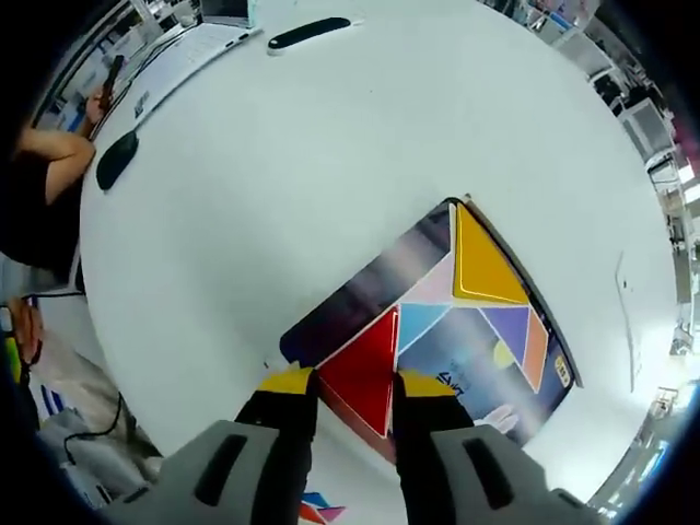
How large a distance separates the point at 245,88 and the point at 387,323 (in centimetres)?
26.8

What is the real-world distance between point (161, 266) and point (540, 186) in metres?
0.353

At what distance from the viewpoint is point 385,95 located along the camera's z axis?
16.6cm

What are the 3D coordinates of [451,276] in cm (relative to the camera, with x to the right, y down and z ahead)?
(5.7, 0.7, 12.8)

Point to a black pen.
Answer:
(310, 33)

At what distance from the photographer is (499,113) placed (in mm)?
164

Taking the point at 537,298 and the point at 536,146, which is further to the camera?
the point at 536,146

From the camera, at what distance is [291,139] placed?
0.162 metres

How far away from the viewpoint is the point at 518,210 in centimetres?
15.0

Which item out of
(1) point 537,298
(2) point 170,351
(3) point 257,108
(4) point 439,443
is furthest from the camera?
(3) point 257,108

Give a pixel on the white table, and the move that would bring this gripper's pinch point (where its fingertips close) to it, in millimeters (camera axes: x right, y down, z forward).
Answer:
(327, 153), offset (-31, -139, 31)

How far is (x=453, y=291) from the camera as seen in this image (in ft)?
0.415

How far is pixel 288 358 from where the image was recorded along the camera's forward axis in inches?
4.87

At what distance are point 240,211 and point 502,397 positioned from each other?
23.1cm

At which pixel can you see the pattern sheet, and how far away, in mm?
(361, 295), 129 mm

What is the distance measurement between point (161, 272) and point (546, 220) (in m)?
0.344

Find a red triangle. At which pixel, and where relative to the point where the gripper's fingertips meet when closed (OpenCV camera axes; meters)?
(366,370), offset (-0.004, 0.005, -0.006)

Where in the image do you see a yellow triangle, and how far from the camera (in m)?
[486, 263], 0.128 m

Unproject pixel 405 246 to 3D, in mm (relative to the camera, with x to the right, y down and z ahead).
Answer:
(30, -10, 133)

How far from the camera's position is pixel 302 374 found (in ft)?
0.314

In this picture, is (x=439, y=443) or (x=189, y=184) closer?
(x=439, y=443)

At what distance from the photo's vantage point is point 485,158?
0.513 ft
